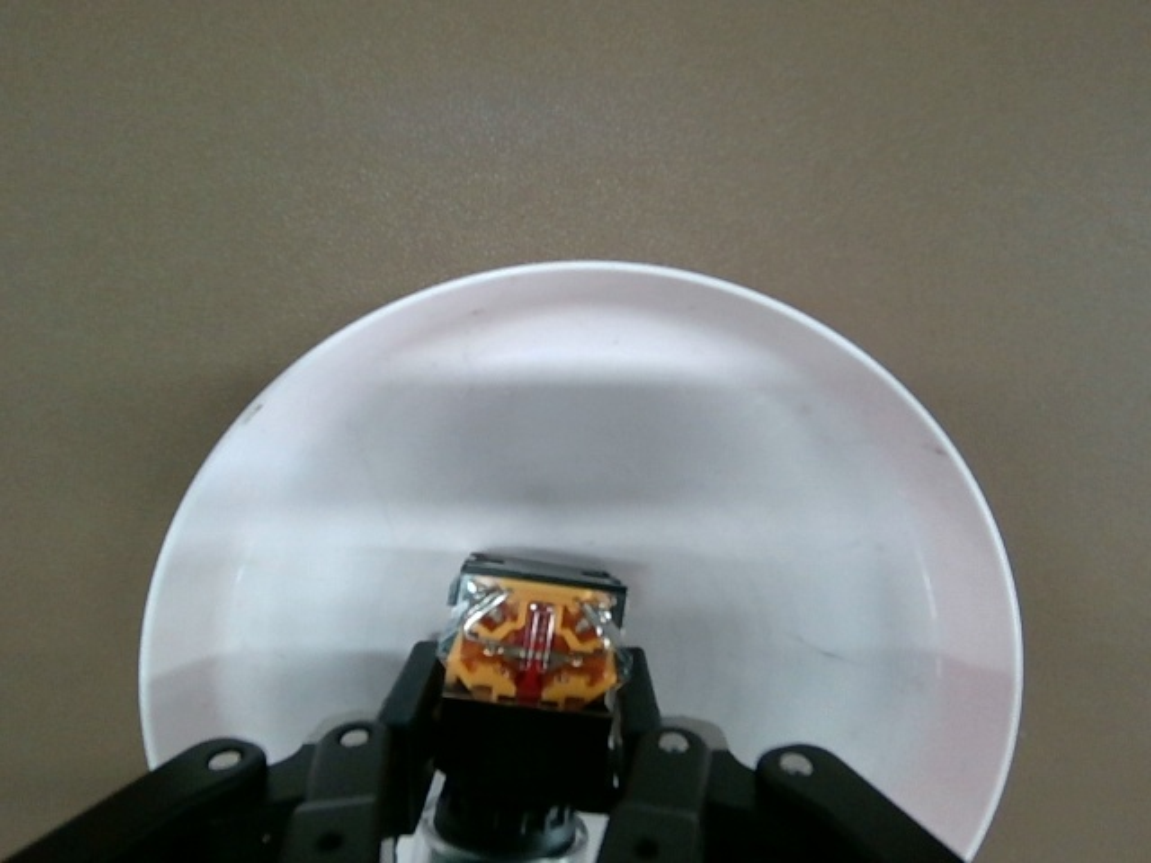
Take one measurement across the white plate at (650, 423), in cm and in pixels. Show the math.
Actual size ≈ 16.8 cm
Edges: (190, 491), (1012, 583)
Apparent size = √((1012 − 190)² + (583 − 491)²) = 827 px
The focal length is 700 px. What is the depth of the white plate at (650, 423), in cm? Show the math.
Depth = focal length × actual size ÷ apparent size = 700 × 16.8 ÷ 827 = 14.2 cm
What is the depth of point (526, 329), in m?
0.144
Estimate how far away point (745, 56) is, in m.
0.146
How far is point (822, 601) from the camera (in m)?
0.162
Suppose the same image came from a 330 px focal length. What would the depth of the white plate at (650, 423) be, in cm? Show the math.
Depth = focal length × actual size ÷ apparent size = 330 × 16.8 ÷ 827 = 6.7 cm
